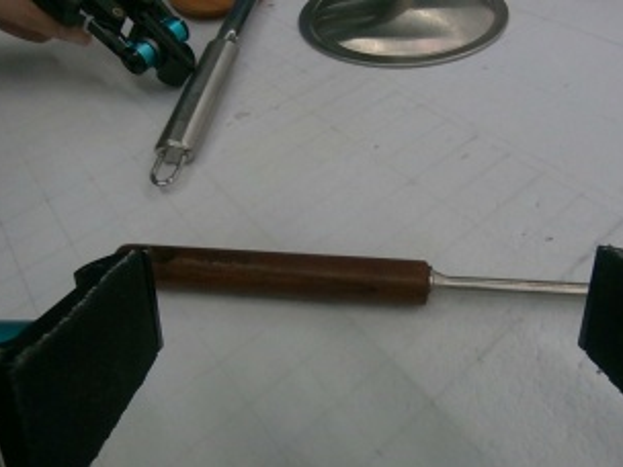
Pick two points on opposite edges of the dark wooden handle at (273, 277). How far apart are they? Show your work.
Actual size ≈ 1.7 cm
Endpoints: (273, 295), (275, 252)
Size in pixels = √((275 − 273)² + (295 − 252)²) = 43 px
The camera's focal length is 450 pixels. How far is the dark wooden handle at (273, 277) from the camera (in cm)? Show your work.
Distance from the camera = focal length × actual size ÷ size in pixels = 450 × 1.7 ÷ 43 = 17.8 cm
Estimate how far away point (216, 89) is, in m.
0.26
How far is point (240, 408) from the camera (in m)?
0.15
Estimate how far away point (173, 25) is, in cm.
27.1
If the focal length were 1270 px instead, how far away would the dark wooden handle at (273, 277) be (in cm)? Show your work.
Distance from the camera = focal length × actual size ÷ size in pixels = 1270 × 1.7 ÷ 43 = 50.2 cm
